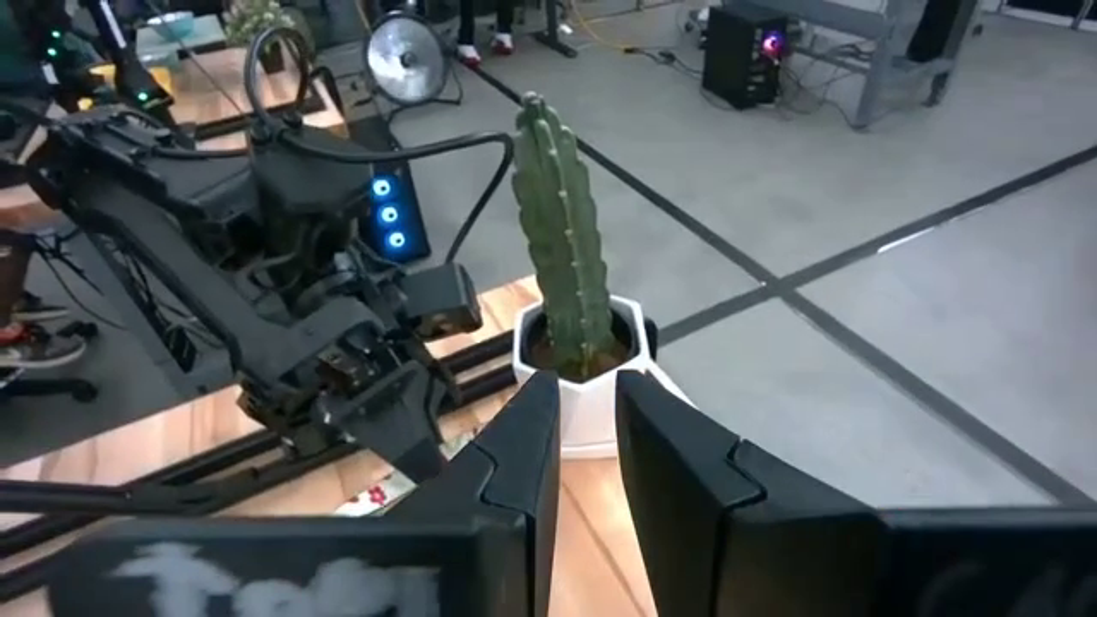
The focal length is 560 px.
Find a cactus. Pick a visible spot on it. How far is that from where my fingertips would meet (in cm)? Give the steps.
Where the fingertips would meet: at (599, 402), depth ≈ 10.9 cm
Cactus: at (557, 225), depth ≈ 46.0 cm
Ahead = object depth − fingertip depth = 46.0 − 10.9 = 35.1 cm
Right of the fingertips ≈ 0.0 cm
Down from the fingertips ≈ -8.5 cm
Straight-line distance = √(ahead² + right² + down²) = √(35.1² + 0.0² + (-8.5)²) = 36.1 cm
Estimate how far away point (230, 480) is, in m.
0.590
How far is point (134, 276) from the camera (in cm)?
145.6
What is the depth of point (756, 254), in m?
2.290
